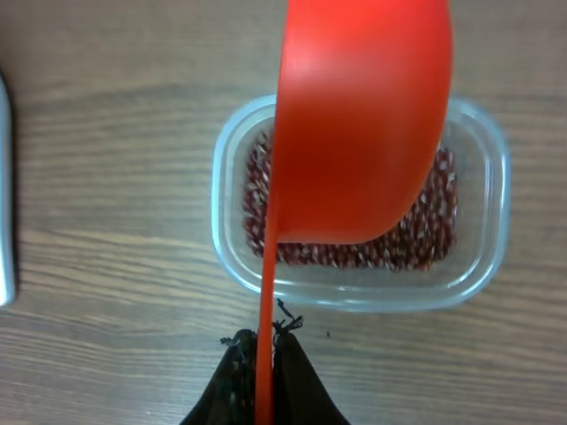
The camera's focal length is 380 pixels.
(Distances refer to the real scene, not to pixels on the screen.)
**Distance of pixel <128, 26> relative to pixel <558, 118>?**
31.6 cm

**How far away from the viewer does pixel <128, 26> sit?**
28.6 cm

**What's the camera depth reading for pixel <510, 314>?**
27.2 cm

